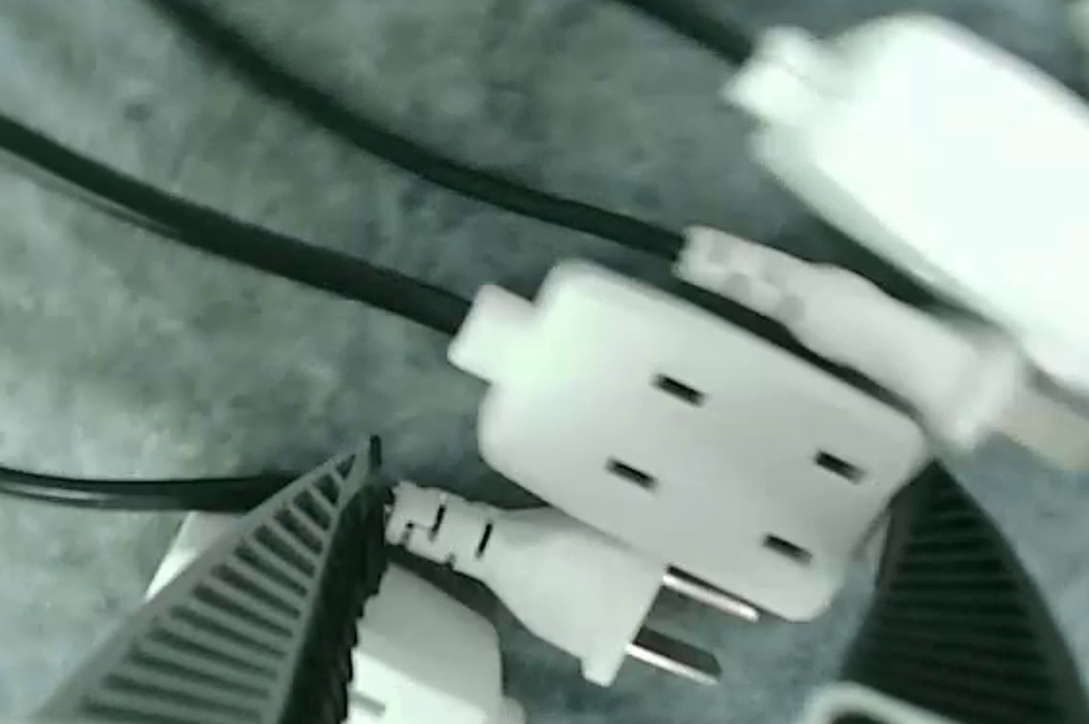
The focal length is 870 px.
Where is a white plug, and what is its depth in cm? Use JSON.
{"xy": [567, 576], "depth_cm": 11.6}
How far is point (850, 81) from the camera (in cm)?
9.0
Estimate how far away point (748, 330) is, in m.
0.120
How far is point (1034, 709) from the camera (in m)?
0.076
